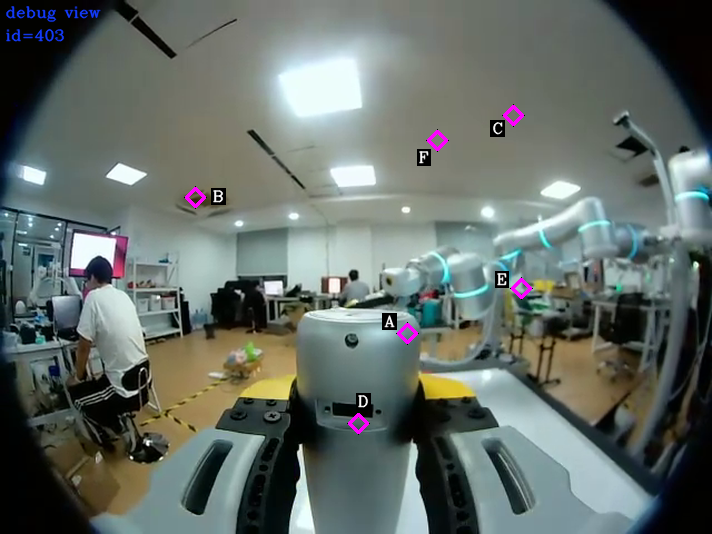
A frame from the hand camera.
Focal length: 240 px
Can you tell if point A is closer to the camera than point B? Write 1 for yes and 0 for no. 1
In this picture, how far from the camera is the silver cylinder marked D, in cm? Somewhere near 7 cm.
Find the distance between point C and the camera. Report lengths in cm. That's 153 cm.
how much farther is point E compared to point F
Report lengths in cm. 182 cm more distance.
